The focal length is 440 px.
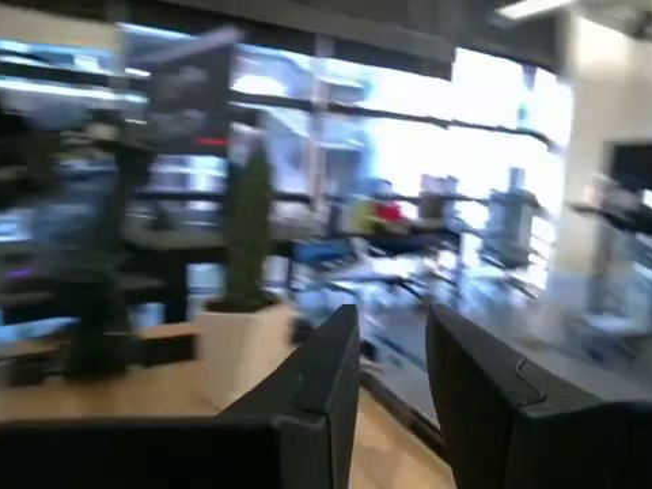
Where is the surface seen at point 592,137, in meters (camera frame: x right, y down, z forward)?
(2.324, -0.928, 3.706)

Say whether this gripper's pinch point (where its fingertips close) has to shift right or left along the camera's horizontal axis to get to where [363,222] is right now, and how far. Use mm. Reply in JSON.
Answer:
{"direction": "right", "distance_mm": 242}

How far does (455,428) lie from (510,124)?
14.265ft

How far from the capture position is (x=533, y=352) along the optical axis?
112.08 inches

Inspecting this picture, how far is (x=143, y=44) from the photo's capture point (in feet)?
9.986

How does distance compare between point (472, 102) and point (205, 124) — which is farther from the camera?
point (472, 102)

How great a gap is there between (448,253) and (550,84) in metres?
1.830

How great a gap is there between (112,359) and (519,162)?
162.07 inches

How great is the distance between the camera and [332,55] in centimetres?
353.9

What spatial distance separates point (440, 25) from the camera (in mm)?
3669

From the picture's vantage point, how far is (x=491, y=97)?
3.887 m

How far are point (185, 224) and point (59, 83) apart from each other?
96.90 inches

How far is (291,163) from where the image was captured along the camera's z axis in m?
3.602

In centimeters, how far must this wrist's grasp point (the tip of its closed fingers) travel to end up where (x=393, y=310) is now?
375.1

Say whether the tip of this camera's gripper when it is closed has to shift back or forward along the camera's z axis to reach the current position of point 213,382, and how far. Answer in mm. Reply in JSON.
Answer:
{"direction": "forward", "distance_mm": 504}

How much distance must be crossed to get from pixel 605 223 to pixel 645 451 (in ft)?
12.276

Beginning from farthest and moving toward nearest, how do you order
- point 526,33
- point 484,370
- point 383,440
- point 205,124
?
point 526,33, point 205,124, point 383,440, point 484,370

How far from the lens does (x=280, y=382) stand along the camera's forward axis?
68 millimetres

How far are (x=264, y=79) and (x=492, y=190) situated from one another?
224.2 cm

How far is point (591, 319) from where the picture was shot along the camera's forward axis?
3.177 meters

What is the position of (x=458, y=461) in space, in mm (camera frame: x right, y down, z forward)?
(24, 40, 79)

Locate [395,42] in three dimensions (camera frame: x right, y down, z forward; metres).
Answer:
(0.582, -1.666, 3.620)

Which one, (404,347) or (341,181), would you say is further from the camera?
(341,181)

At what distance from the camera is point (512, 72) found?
3894 millimetres

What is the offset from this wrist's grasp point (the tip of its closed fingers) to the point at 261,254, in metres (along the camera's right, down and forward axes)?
(-0.105, -0.005, 0.512)

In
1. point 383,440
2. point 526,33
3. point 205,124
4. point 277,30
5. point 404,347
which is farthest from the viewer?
point 526,33
